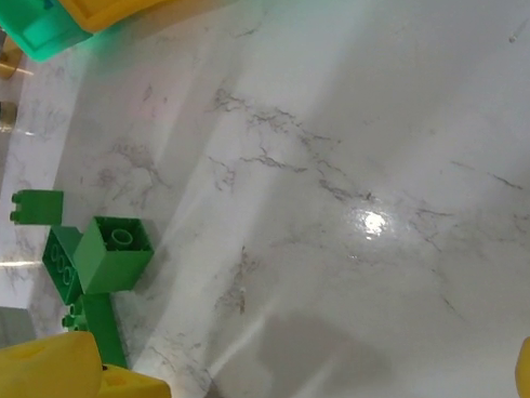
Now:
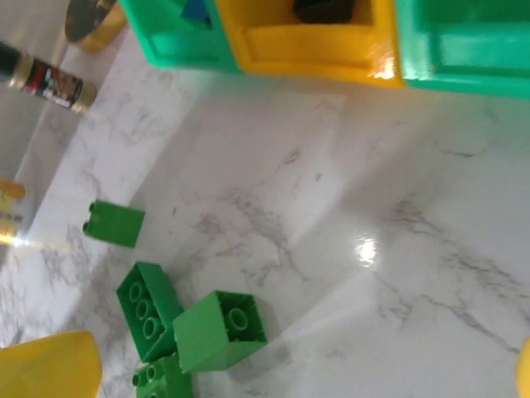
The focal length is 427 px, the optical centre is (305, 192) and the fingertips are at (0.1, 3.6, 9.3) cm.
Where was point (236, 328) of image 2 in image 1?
[119, 243]
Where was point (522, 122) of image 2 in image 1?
out of view
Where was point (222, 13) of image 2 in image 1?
out of view
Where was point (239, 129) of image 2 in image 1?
[112, 88]
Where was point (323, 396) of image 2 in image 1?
[193, 273]
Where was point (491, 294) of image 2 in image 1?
[280, 134]
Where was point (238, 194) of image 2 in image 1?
[119, 142]
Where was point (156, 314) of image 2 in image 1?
[69, 262]
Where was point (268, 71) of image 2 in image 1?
[105, 23]
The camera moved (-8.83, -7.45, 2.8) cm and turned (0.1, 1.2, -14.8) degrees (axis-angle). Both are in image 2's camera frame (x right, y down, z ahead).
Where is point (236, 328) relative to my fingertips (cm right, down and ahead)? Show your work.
Same point in image 1: (119, 243)
Lens distortion: small
Corrected for the turn = (119, 243) rotated by (-0.1, -1.2, 14.8) degrees = (101, 193)
Disparity in x = 101 - 236 = -135 px
Pixels from centre = 101 - 305 = -204 px
Depth = (focal length · move right - pixels from centre · move ahead) / disparity = (427 · (-8.83) - (-204) · 2.8) / (-135) = (-3770.41 - (-571.2)) / (-135) = -3199.21 / (-135) = 23.7 cm
Right of the camera = (x - centre x) · depth / focal length = (236 - 305) · 23.7 / 427 = -3.8 cm
Down from the camera = (y - centre y) · depth / focal length = (328 - 192) · 23.7 / 427 = 7.5 cm
From the fingertips = (right, down, depth) - fingertips = (-3.8, 7.5, 23.7) - (0.1, 3.6, 9.3) = (-3.9, 3.9, 14.4) cm
Between the fingers? no
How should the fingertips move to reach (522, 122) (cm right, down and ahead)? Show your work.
Same point in image 1: out of view, so can't triangulate
Depth by eye ≈ 19.1 cm
Right of the camera = (x - centre x) · depth / focal length = (522 - 305) · 19.1 / 427 = 9.7 cm
Down from the camera = (y - centre y) · depth / focal length = (122 - 192) · 19.1 / 427 = -3.1 cm
From the fingertips = (right, down, depth) - fingertips = (9.7, -3.1, 19.1) - (0.1, 3.6, 9.3) = (9.6, -6.7, 9.8) cm
Between the fingers? no
